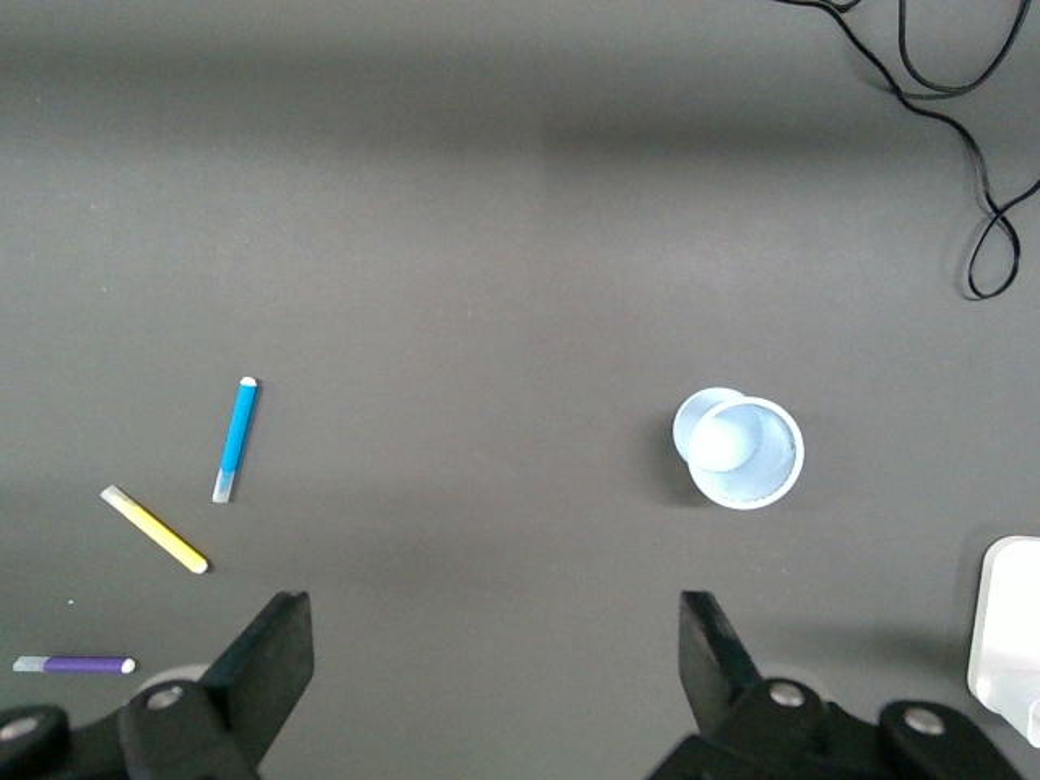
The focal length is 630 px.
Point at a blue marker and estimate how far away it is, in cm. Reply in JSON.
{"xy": [247, 389], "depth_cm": 62.3}
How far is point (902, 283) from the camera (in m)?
0.563
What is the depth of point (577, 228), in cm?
58.4
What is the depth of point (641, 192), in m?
0.575
